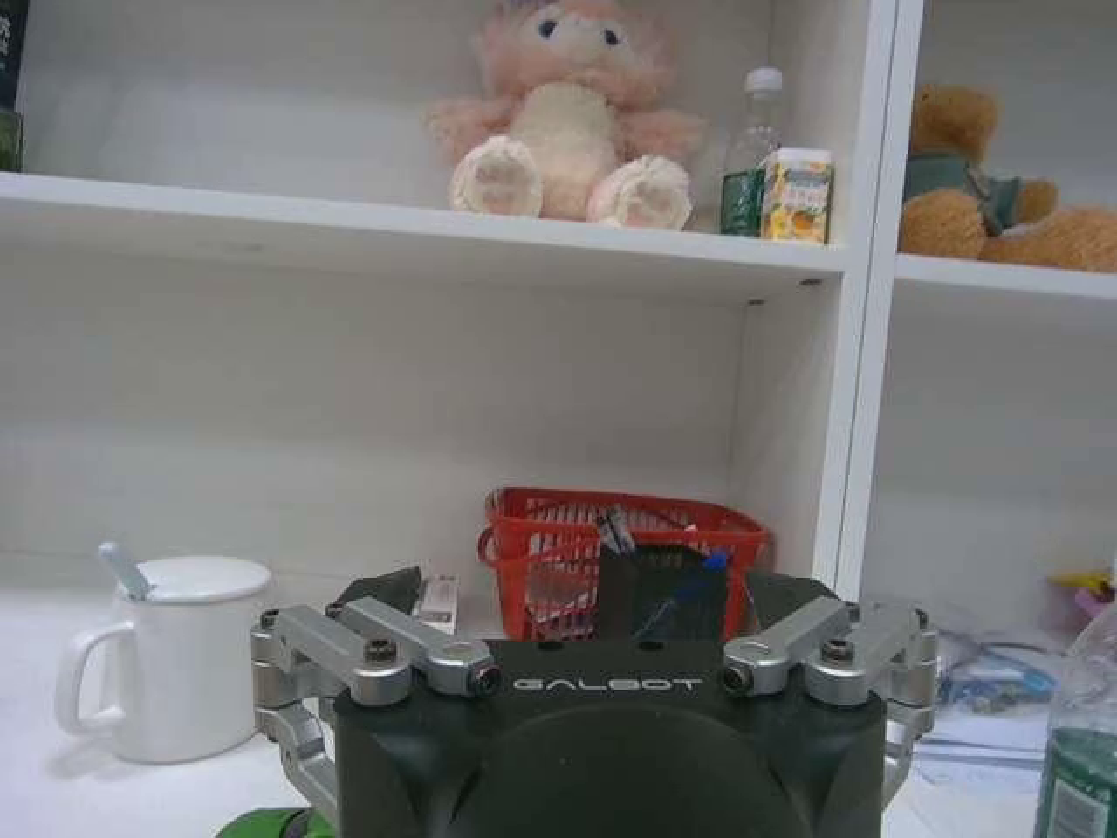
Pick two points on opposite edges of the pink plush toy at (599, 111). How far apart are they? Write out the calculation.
Real span ≈ 20.3 cm
Opposite edges: (472, 99), (699, 121)
Apparent span = √((699 − 472)² + (121 − 99)²) = 228 px
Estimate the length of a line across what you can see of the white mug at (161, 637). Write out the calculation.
Real span ≈ 11.4 cm
Opposite edges: (149, 761), (170, 559)
Apparent span = √((170 − 149)² + (761 − 559)²) = 203 px
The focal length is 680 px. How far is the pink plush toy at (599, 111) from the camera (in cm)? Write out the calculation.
Distance from the camera = focal length × real span ÷ apparent span = 680 × 20.3 ÷ 228 = 60.5 cm
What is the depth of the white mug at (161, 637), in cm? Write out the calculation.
Distance from the camera = focal length × real span ÷ apparent span = 680 × 11.4 ÷ 203 = 38.2 cm
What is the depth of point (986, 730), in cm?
47.4
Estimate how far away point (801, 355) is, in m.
0.56
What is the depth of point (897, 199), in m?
0.49
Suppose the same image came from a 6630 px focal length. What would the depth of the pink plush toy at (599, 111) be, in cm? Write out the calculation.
Distance from the camera = focal length × real span ÷ apparent span = 6630 × 20.3 ÷ 228 = 590.3 cm
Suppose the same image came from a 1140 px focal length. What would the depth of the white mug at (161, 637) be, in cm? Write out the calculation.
Distance from the camera = focal length × real span ÷ apparent span = 1140 × 11.4 ÷ 203 = 64.0 cm
